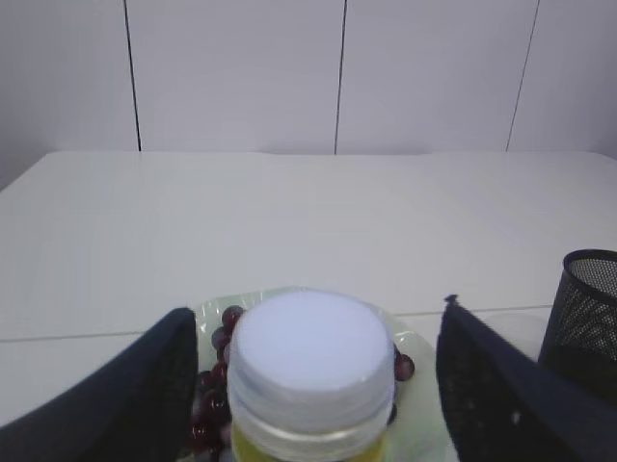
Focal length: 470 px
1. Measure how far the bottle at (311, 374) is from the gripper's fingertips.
~0.7 inches.
